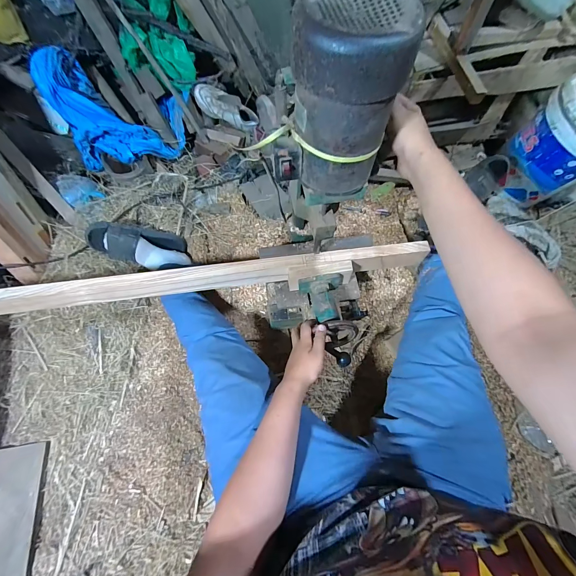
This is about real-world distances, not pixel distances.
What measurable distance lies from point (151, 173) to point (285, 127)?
2.962 feet

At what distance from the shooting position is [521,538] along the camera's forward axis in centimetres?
22.2

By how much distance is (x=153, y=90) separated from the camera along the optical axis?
1.05m

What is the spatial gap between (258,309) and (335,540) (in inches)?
24.91

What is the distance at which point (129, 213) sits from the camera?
101.9 cm

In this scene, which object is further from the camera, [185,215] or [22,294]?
[185,215]

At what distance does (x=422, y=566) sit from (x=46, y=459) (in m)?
0.95

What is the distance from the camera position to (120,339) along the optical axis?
2.878 feet

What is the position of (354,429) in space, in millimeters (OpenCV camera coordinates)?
(168, 361, 759)

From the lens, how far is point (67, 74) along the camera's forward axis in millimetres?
955

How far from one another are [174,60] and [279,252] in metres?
0.83

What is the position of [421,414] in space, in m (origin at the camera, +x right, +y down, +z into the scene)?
(0.232, 0.219, 0.519)

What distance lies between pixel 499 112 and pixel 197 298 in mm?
1209

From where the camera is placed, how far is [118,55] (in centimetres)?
97.5

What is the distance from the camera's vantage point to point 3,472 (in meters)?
0.75

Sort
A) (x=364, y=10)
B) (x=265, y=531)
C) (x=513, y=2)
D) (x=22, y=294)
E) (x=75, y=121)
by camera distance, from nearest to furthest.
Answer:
(x=364, y=10) < (x=265, y=531) < (x=22, y=294) < (x=513, y=2) < (x=75, y=121)

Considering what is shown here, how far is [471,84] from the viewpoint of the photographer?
783 millimetres

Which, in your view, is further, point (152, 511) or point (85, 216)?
point (85, 216)

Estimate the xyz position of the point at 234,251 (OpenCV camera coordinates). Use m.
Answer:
(-0.175, -0.120, 0.980)

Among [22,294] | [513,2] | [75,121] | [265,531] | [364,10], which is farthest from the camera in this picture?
[75,121]

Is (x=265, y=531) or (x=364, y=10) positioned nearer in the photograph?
(x=364, y=10)

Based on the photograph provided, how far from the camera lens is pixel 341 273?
0.74 m

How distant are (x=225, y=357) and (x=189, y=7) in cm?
114.2
